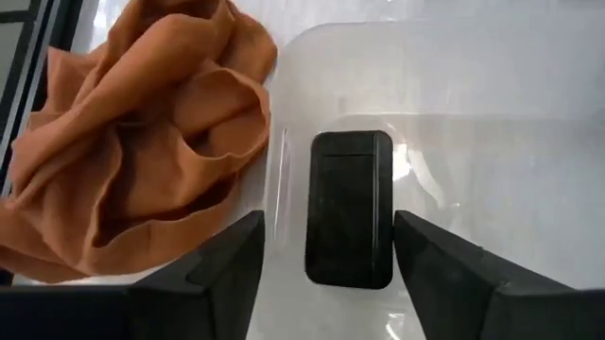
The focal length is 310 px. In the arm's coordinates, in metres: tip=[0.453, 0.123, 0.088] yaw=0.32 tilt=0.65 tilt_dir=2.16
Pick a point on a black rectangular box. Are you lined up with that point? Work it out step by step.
Black rectangular box: at (349, 208)
Where the gripper would land if lowered vertically: (333, 226)
Gap right in the image: about 0.006 m
Gap up in the image: about 0.006 m
Image right, in the arm's axes = (cos(yaw), sin(yaw)) = (cos(0.32), sin(0.32)) = (0.949, 0.315)
Image up, in the arm's axes = (-sin(yaw), cos(yaw)) = (-0.315, 0.949)
Move = gap right * image right + gap up * image up = 0.006 * (0.949, 0.315) + 0.006 * (-0.315, 0.949) = (0.004, 0.008) m
New position = tip + move = (0.453, 0.123) + (0.004, 0.008) = (0.457, 0.131) m
Length of the move = sqrt(0.004^2 + 0.008^2) = 0.009 m
Lined up (within 0.02 m)? 0.009 < 0.02, so yes
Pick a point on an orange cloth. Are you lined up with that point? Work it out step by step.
Orange cloth: at (143, 142)
Where the gripper would land if lowered vertically: (333, 226)
Gap right in the image: about -0.119 m
Gap up in the image: about 0.057 m
Image right, in the arm's axes = (cos(yaw), sin(yaw)) = (cos(0.32), sin(0.32)) = (0.949, 0.315)
Image up, in the arm's axes = (-sin(yaw), cos(yaw)) = (-0.315, 0.949)
Move = gap right * image right + gap up * image up = -0.119 * (0.949, 0.315) + 0.057 * (-0.315, 0.949) = (-0.131, 0.017) m
New position = tip + move = (0.453, 0.123) + (-0.131, 0.017) = (0.322, 0.140) m
Length of the move = sqrt((-0.131)^2 + 0.017^2) = 0.132 m
Lined up (within 0.02 m)? 0.132 >= 0.02, so no
